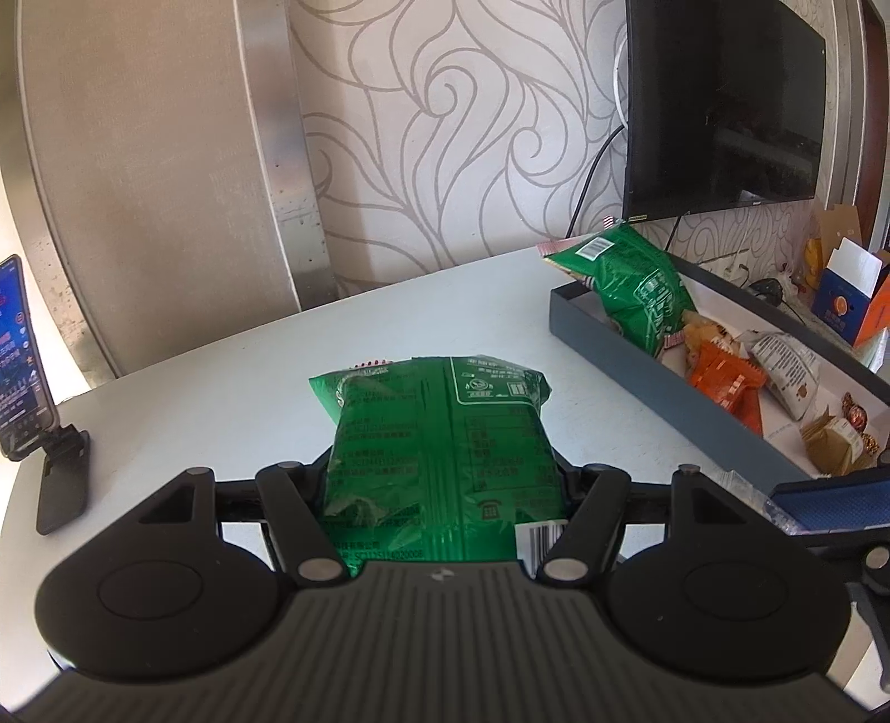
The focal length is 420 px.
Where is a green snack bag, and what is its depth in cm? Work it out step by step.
Pixel: (443, 455)
Edge pixels: (327, 471), (551, 450)
Apparent size = √((551 − 327)² + (471 − 450)²) = 225 px
Physical size ≈ 6.0 cm
Distance = focal length × physical size ÷ apparent size = 420 × 6.0 ÷ 225 = 11.2 cm
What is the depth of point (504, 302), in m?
0.410
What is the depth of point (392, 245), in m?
0.569
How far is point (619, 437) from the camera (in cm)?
25.5
